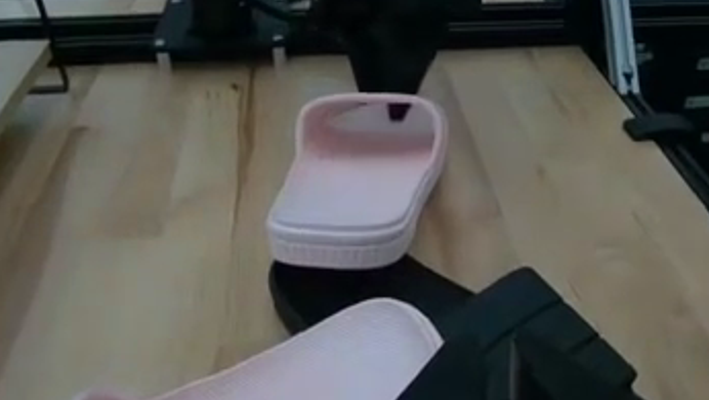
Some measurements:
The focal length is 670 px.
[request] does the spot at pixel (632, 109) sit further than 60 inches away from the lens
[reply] nope
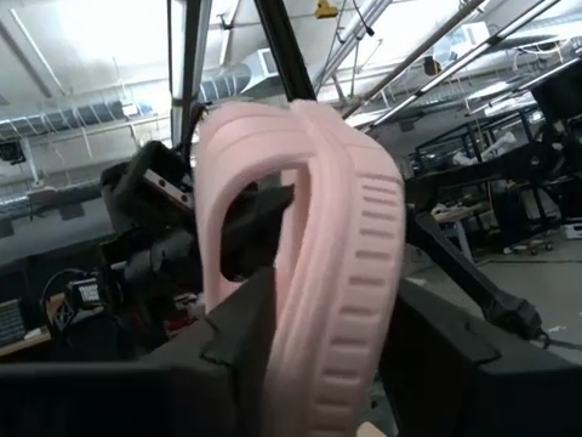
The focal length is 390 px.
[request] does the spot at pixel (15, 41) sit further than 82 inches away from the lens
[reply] yep
